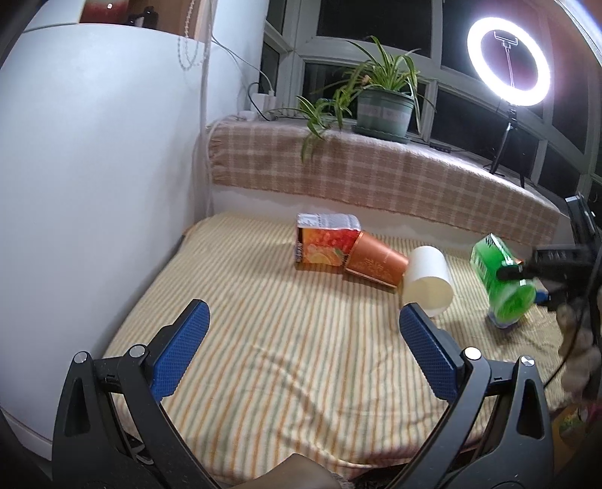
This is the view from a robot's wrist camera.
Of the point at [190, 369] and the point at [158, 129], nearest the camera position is the point at [190, 369].
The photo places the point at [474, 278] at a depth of 37 cm.
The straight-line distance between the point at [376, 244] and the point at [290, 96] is 99 cm.
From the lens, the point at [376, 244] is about 33 cm away.
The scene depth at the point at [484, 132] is 87 cm.
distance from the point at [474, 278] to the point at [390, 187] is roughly 26 cm
